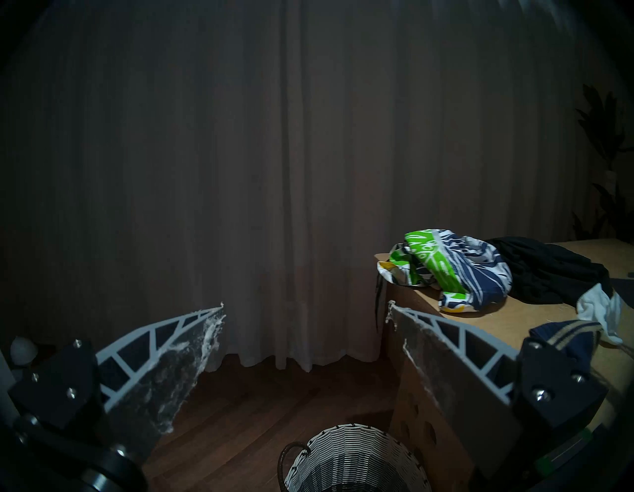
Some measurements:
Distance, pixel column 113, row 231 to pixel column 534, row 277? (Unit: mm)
roughly 1354 mm
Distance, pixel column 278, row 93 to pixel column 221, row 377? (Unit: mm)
roughly 1240 mm
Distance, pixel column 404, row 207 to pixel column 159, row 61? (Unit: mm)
roughly 1145 mm
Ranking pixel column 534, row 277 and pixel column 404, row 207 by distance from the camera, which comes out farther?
pixel column 404, row 207
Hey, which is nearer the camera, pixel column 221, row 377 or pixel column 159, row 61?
pixel column 159, row 61
